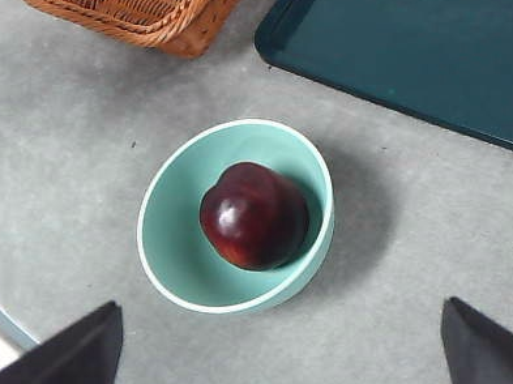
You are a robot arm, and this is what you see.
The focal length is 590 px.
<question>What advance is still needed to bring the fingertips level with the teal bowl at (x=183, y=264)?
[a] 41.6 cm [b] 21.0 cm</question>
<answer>b</answer>
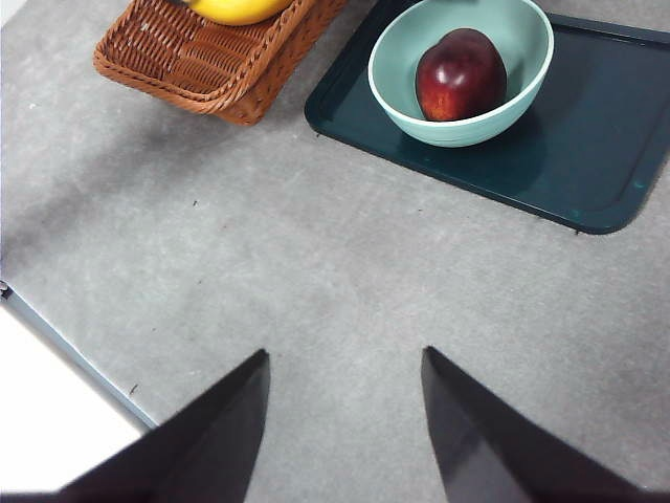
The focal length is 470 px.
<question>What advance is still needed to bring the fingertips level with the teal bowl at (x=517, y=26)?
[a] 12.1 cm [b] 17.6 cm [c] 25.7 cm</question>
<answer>c</answer>
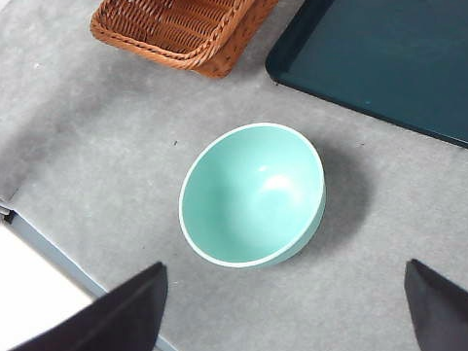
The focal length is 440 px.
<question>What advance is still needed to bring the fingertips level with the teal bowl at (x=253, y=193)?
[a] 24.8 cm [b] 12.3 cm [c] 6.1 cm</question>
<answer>a</answer>
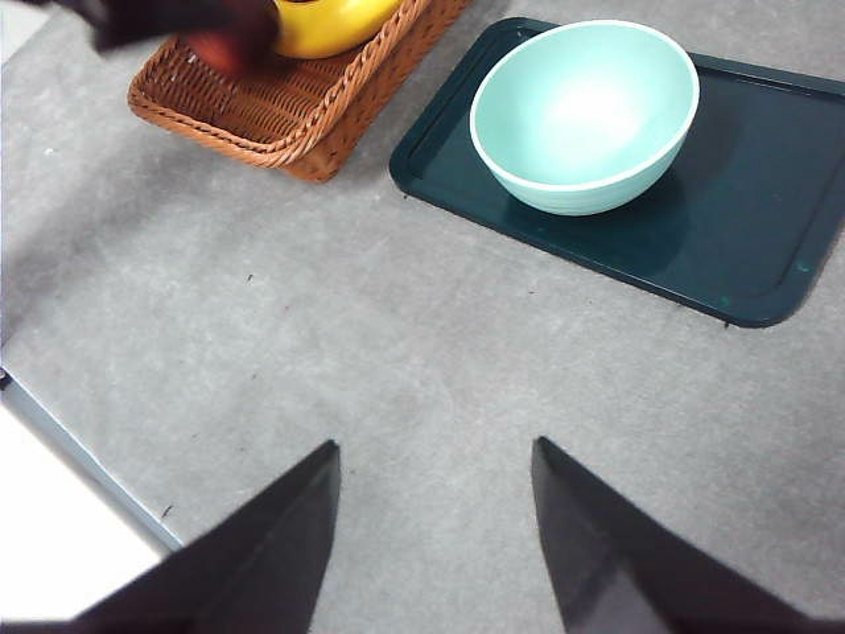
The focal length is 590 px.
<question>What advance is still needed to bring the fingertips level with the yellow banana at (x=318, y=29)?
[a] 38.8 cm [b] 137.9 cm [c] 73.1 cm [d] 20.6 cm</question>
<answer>a</answer>
